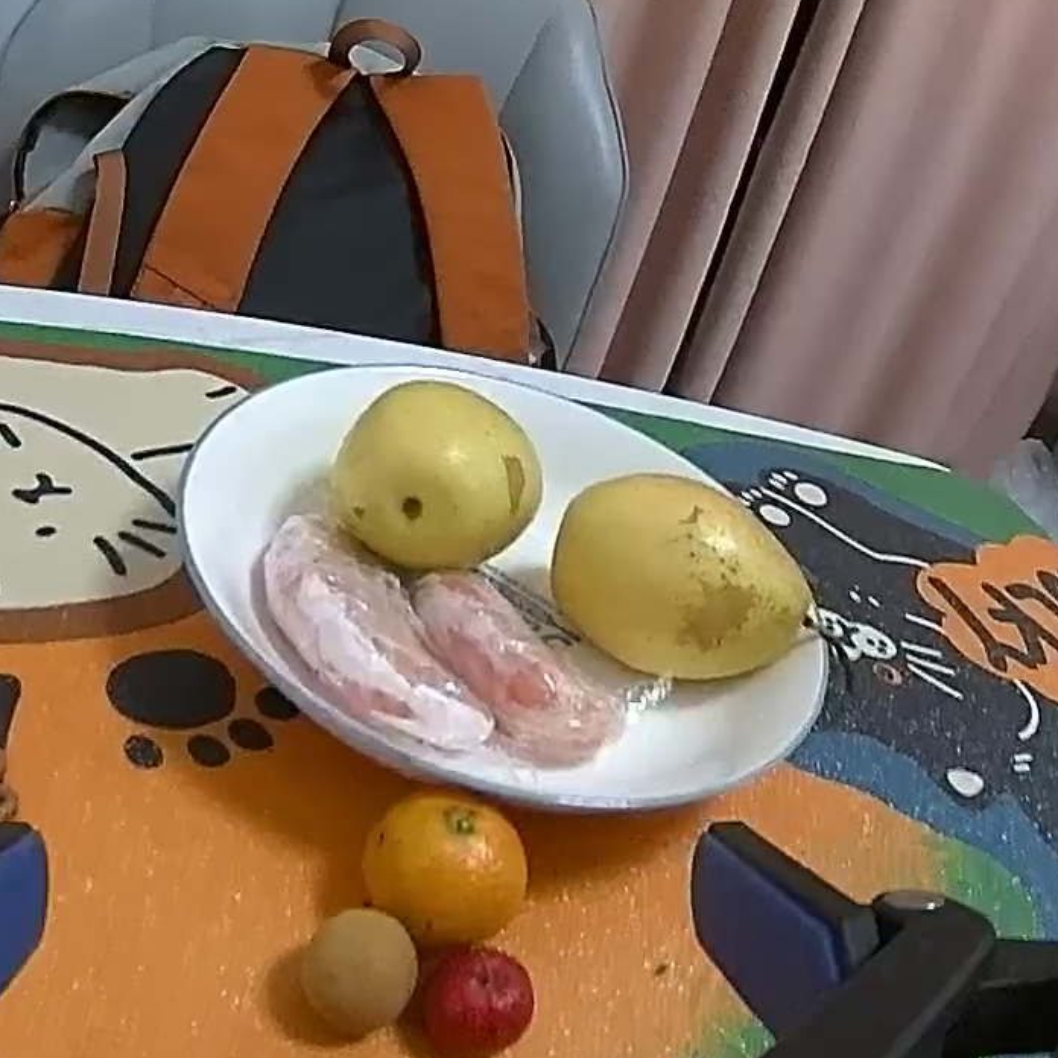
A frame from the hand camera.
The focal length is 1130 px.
[request] Drag the small brownish-tan round fruit near (361,970) horizontally toward the nearest side edge of the frame. Which of its sides is at the back, right or left?
A) right B) left
[reply] A
[request] Mirror this picture across its vertical midline: is the orange-and-black backpack near (297,195) now right or left of centre?
A) left B) right
[reply] B
[request] To move the small brownish-tan round fruit near (361,970) closer to the middle of the picture, which way would it have to go, right or left?
A) right B) left
[reply] A
